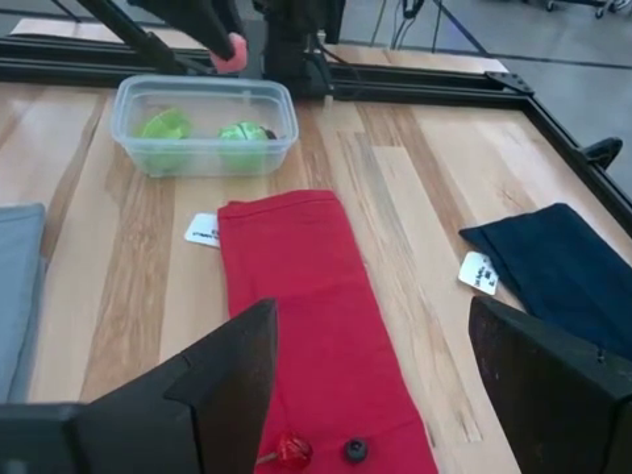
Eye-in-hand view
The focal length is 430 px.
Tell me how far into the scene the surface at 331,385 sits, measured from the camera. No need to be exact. 30 cm
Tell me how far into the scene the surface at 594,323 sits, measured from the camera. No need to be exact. 36 cm
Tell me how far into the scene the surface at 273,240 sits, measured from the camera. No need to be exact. 38 cm
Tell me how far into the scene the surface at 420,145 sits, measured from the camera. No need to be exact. 54 cm
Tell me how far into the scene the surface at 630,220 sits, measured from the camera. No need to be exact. 47 cm
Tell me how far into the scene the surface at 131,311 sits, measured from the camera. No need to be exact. 33 cm
